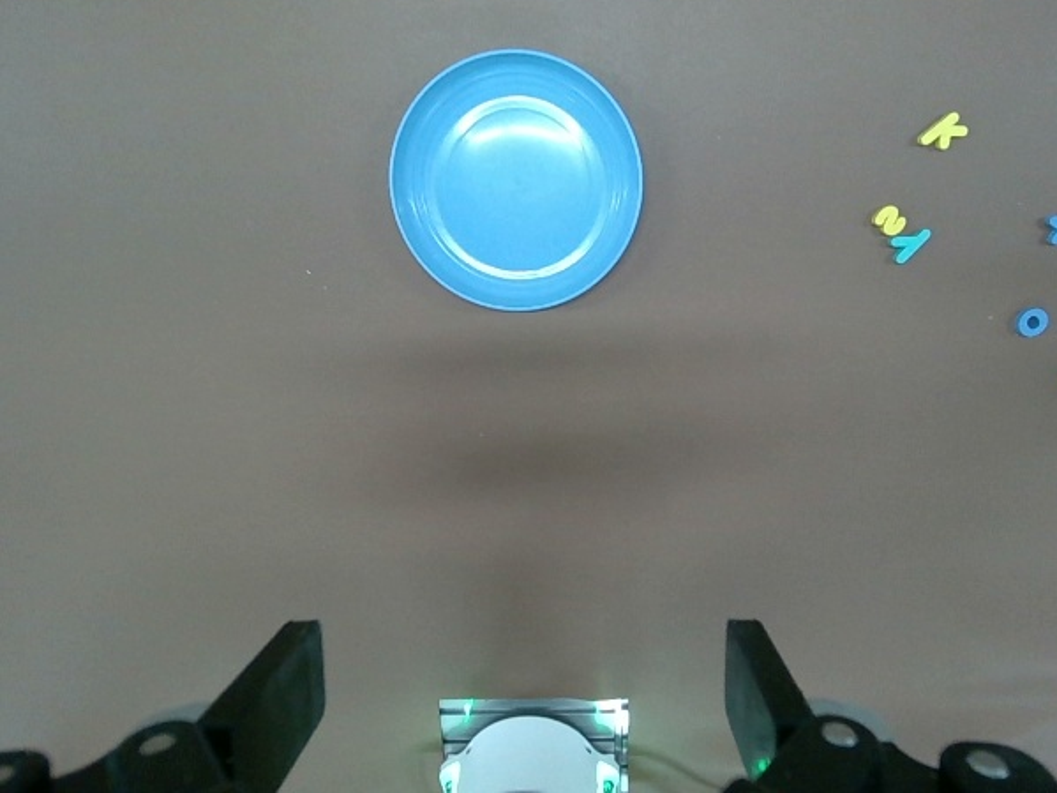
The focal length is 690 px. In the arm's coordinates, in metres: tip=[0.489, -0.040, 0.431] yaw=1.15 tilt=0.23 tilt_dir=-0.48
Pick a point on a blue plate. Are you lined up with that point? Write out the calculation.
Blue plate: at (516, 170)
Where the gripper would land: (562, 294)
Offset right in the picture ≈ -0.036 m
Offset up in the picture ≈ 0.099 m
Picture right, in the arm's axes = (cos(yaw), sin(yaw)) = (cos(1.15), sin(1.15)) = (0.408, 0.913)
Picture up, in the arm's axes = (-sin(yaw), cos(yaw)) = (-0.913, 0.408)
Move = offset right × picture right + offset up × picture up = -0.036 × (0.408, 0.913) + 0.099 × (-0.913, 0.408) = (-0.105, 0.008) m
Goal = tip + move = (0.489, -0.040) + (-0.105, 0.008) = (0.384, -0.032) m
Distance to move = √((-0.105)² + 0.008²) = 0.105 m
Lined up (within 0.02 m)? 0.105 ≥ 0.02, so no
